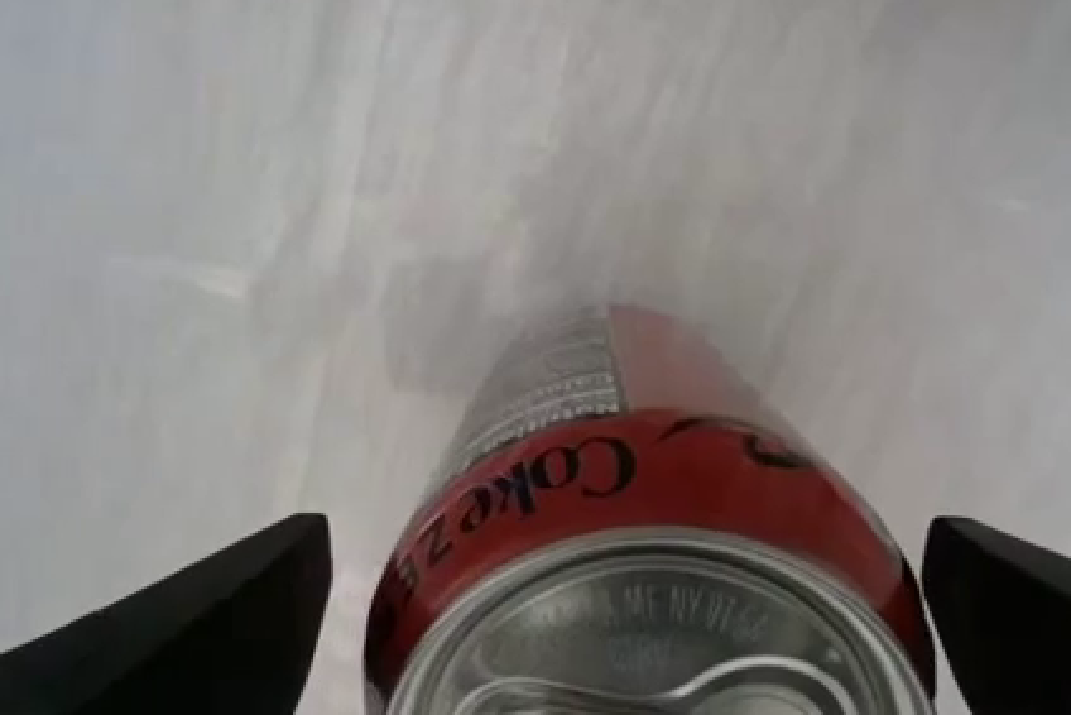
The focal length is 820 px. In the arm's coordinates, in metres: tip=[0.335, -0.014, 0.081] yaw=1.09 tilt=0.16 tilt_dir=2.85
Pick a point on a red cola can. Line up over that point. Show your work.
Red cola can: at (655, 635)
Spot straight below the gripper: (597, 558)
Gap right in the picture ≈ 0.004 m
Gap up in the picture ≈ 0.002 m
Picture right, in the arm's axes = (cos(yaw), sin(yaw)) = (cos(1.09), sin(1.09)) = (0.462, 0.887)
Picture up, in the arm's axes = (-sin(yaw), cos(yaw)) = (-0.887, 0.462)
Move = gap right × picture right + gap up × picture up = 0.004 × (0.462, 0.887) + 0.002 × (-0.887, 0.462) = (0.000, 0.004) m
Goal = tip + move = (0.335, -0.014) + (0.000, 0.004) = (0.335, -0.010) m
Distance to move = √(0.000² + 0.004²) = 0.004 m
Lined up before moving (within 0.02 m)? 0.004 < 0.02, so yes
